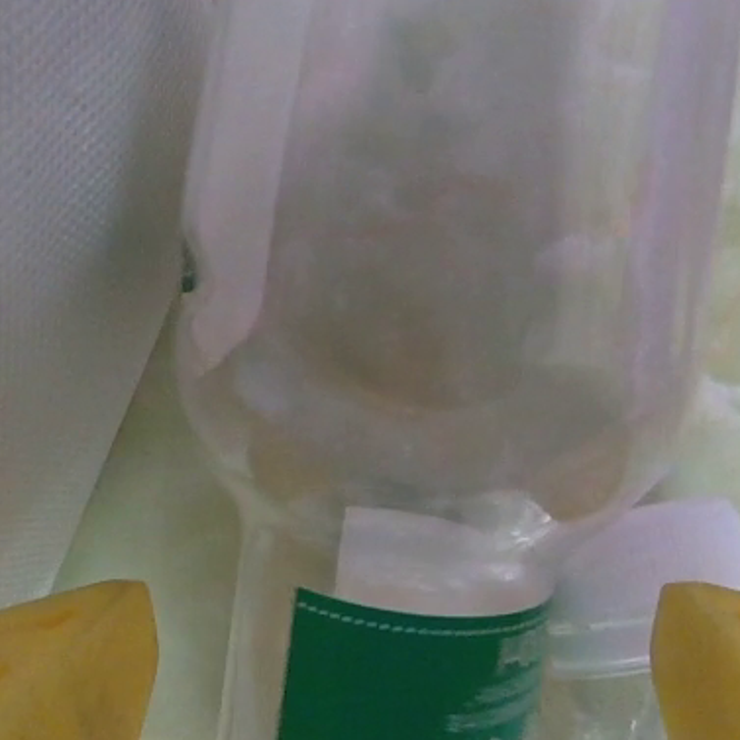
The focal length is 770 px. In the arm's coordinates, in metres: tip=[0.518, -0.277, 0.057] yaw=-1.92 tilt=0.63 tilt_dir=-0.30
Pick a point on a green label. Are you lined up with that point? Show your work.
Green label: at (413, 725)
Going straight down, the gripper lands at: (401, 572)
Gap right in the image ≈ 0.002 m
Gap up in the image ≈ -0.014 m
Image right, in the arm's axes = (cos(yaw), sin(yaw)) = (cos(-1.92), sin(-1.92)) = (-0.342, -0.940)
Image up, in the arm's axes = (-sin(yaw), cos(yaw)) = (0.940, -0.342)
Move = gap right · image right + gap up · image up = 0.002 · (-0.342, -0.940) + (-0.014) · (0.940, -0.342) = (-0.014, 0.003) m
Goal = tip + move = (0.518, -0.277) + (-0.014, 0.003) = (0.504, -0.274) m
Length of the move = √((-0.014)² + 0.003²) = 0.014 m
Lined up (within 0.02 m)? 0.014 < 0.02, so yes
